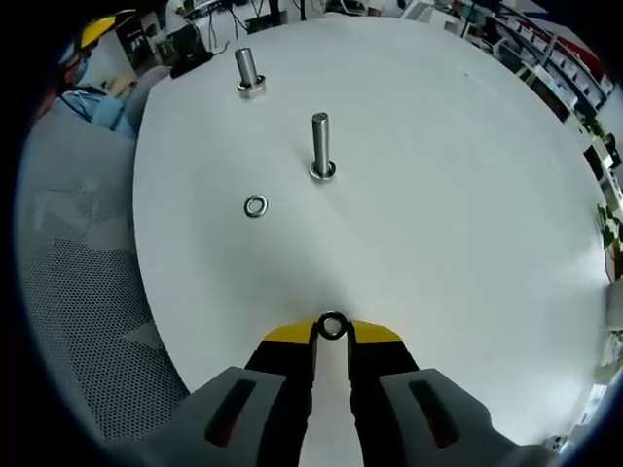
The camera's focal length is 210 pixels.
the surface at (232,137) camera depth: 18 centimeters
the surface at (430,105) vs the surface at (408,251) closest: The surface at (408,251)
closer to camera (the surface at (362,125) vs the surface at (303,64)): The surface at (362,125)
